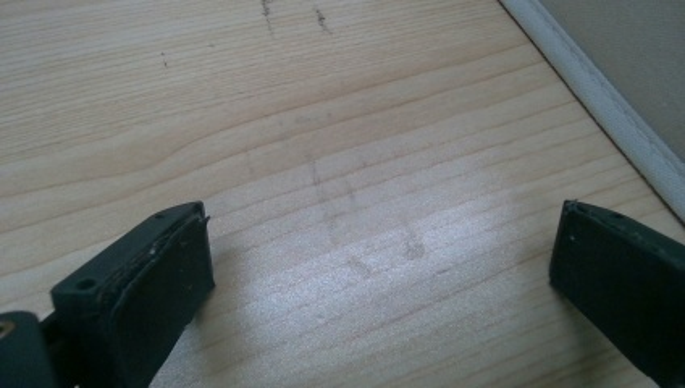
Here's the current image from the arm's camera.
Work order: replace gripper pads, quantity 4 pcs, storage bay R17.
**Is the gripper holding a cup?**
No, it's empty.

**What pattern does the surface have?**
It has a pale wood-grain pattern with thin, slightly darker lines.

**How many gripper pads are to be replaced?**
4 pcs

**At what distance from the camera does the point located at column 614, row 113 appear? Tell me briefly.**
Depth: 12.1 centimeters.

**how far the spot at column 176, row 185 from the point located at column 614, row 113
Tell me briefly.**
15.0 centimeters

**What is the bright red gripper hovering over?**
The gripper is black rather than red, and it is over a pale wood-look surface.

